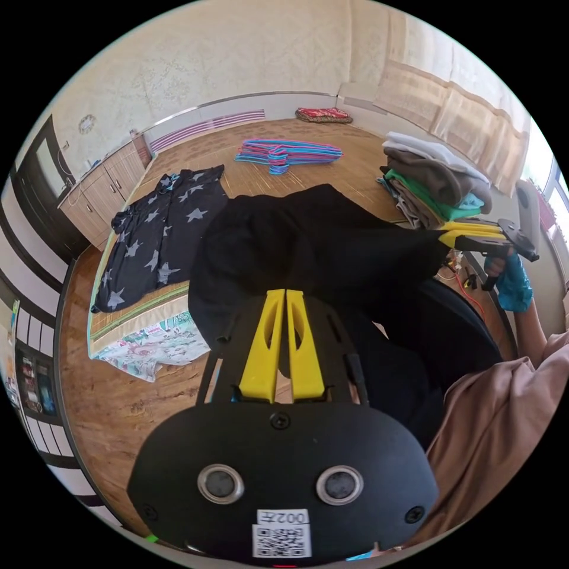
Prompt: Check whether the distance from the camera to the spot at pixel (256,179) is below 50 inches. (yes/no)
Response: yes

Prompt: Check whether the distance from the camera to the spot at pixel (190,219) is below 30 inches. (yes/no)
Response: yes

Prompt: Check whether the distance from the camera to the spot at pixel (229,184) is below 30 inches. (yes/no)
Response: yes

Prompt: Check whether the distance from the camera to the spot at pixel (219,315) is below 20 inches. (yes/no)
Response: yes

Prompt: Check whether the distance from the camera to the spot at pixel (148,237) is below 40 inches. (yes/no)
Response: yes

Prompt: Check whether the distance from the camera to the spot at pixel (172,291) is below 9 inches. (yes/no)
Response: no

